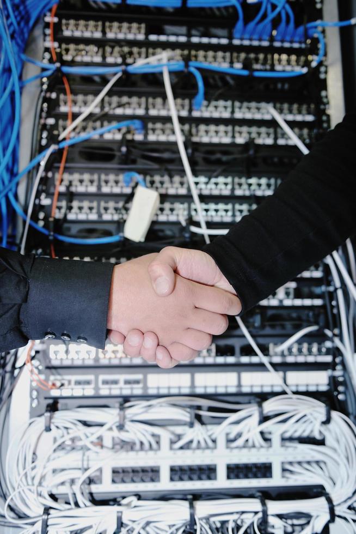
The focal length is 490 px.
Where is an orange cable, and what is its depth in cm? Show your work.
Pixel: (69, 121)
Opposite edges: (54, 256), (56, 4)
Apparent size = √((56 - 54)² + (256 - 4)²) = 252 px
Physical size ≈ 40.8 cm
Distance = focal length · physical size / apparent size = 490 · 40.8 / 252 = 79.3 cm
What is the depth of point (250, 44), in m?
0.82
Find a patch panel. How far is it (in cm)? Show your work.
Pixel: (183, 379)
Opposite edges: (33, 383), (342, 372)
Apparent size = √((342 - 33)² + (383 - 372)²) = 309 px
Physical size ≈ 49.3 cm
Distance = focal length · physical size / apparent size = 490 · 49.3 / 309 = 78.2 cm
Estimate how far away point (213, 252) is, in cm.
68.3
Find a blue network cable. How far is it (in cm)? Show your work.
Pixel: (62, 145)
Opposite edges: (38, 230), (124, 120)
Apparent size = √((124 - 38)² + (230 - 120)²) = 140 px
Physical size ≈ 22.3 cm
Distance = focal length · physical size / apparent size = 490 · 22.3 / 140 = 78.0 cm
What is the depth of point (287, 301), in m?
0.80
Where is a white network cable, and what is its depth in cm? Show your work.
Pixel: (201, 212)
Opposite edges: (163, 70), (290, 394)
Apparent size = √((290 - 163)² + (394 - 70)²) = 348 px
Physical size ≈ 55.8 cm
Distance = focal length · physical size / apparent size = 490 · 55.8 / 348 = 78.6 cm
